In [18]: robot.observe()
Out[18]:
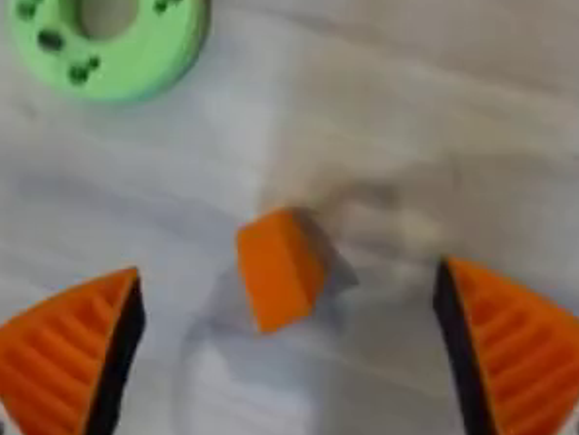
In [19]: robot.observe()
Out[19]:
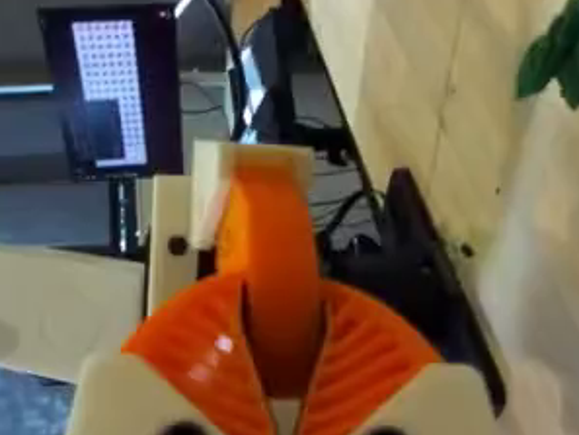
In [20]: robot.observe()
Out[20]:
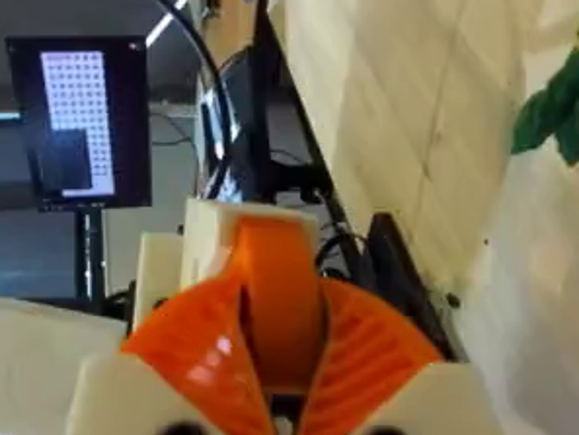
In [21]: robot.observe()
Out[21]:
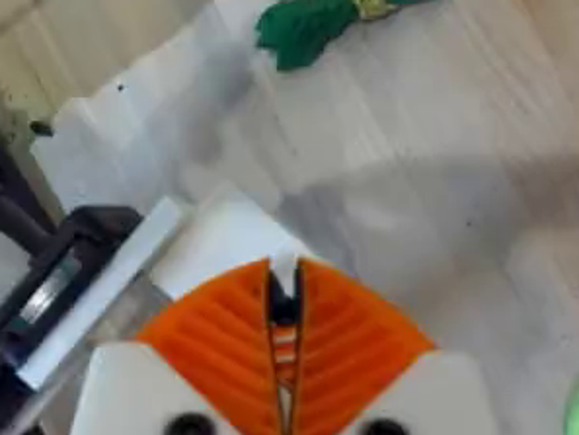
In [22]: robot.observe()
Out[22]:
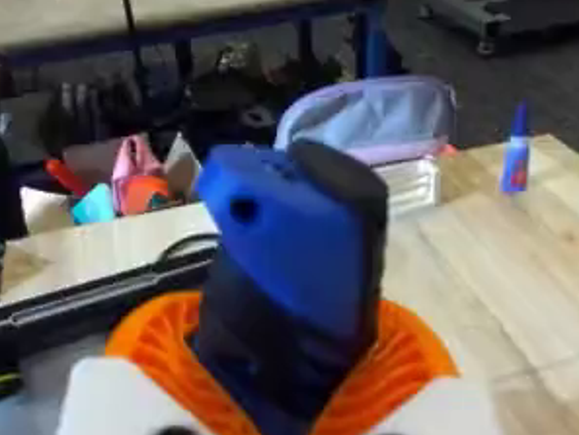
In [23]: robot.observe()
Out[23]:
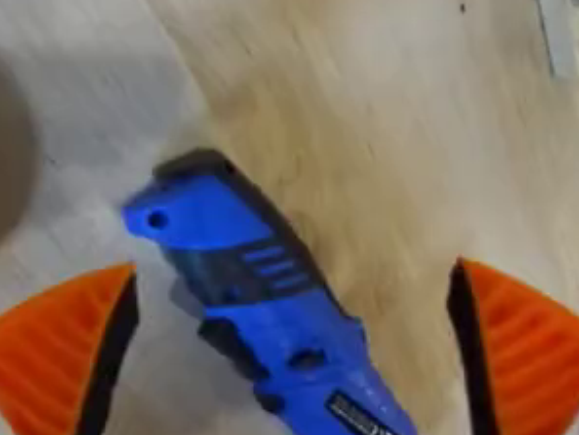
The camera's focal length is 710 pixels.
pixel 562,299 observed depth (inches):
17
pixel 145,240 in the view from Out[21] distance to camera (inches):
8
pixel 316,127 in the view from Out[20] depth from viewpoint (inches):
27
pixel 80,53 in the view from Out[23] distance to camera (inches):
10
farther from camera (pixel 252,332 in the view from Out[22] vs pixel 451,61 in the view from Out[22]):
pixel 451,61 in the view from Out[22]
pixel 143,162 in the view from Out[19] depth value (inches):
82
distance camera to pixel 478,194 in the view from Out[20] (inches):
16
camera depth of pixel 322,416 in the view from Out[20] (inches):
6
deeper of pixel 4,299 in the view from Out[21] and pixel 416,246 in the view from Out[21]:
pixel 416,246 in the view from Out[21]
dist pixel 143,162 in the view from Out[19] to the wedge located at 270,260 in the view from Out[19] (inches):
77
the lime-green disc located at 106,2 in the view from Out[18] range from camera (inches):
13
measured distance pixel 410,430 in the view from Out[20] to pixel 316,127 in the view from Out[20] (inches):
23
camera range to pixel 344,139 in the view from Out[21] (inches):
15
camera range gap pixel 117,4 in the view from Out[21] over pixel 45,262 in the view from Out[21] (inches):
8
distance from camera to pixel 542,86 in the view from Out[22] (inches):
129
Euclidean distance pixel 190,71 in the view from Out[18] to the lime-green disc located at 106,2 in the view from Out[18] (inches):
2
